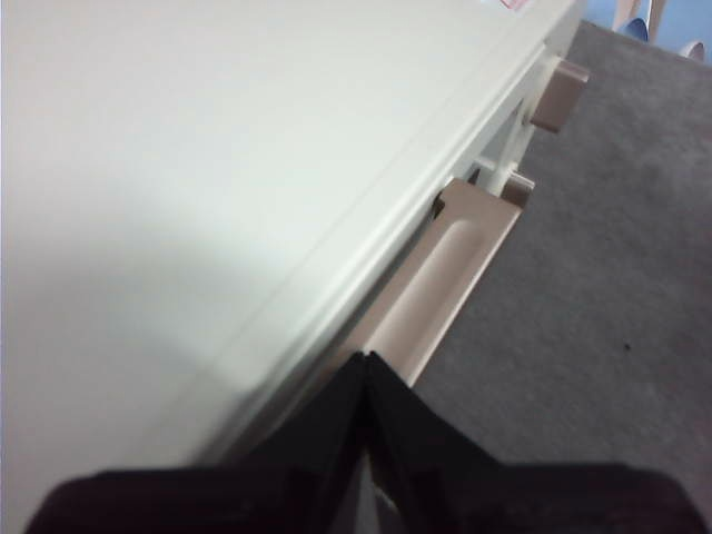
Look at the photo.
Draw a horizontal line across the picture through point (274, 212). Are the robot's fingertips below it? yes
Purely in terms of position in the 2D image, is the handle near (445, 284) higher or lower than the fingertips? higher
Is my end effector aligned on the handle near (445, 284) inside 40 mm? yes
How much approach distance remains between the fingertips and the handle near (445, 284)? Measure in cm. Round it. 4
